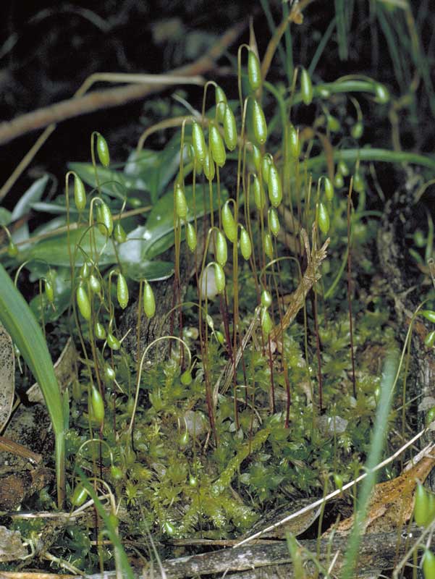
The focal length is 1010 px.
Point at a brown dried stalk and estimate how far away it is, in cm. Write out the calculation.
Position in the image: (287, 316)
Edge pixels: (213, 400), (329, 239)
Size in the image = √((329 - 213)² + (400 - 239)²) = 198 px
Real size ≈ 1.5 cm
Depth = focal length · real size / size in the image = 1010 · 1.5 / 198 = 7.7 cm
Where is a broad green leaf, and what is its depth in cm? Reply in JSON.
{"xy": [76, 239], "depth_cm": 8.8}
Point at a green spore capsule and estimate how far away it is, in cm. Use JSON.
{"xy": [230, 129], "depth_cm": 7.2}
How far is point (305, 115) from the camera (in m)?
0.111
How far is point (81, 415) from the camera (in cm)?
7.9
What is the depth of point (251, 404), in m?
0.078
